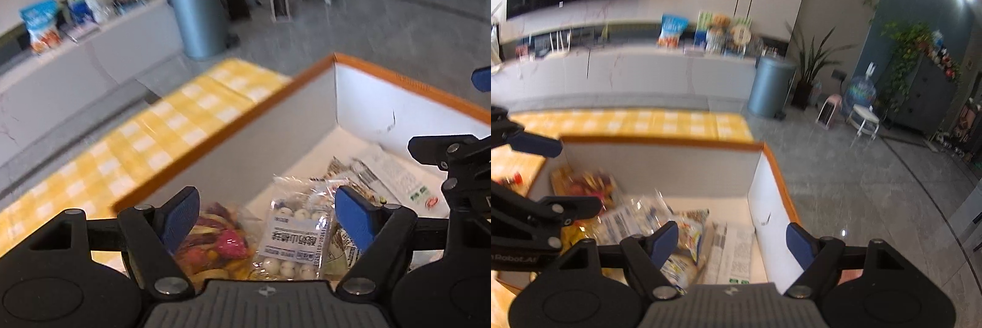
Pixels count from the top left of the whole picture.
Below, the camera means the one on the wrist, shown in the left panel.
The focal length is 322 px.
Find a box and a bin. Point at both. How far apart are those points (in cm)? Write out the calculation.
Box: at (355, 104), depth ≈ 37.7 cm
Bin: at (198, 18), depth ≈ 141.6 cm
Offset across the image ≈ 60.8 cm
Depth offset = 141.6 - 37.7 = 103.9 cm
Straight-line distance = √(offset across the image² + depth offset²) = √(60.8² + 103.9²) = 120.4 cm
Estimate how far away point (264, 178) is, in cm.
34.2
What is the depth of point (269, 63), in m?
1.417
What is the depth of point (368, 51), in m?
1.394
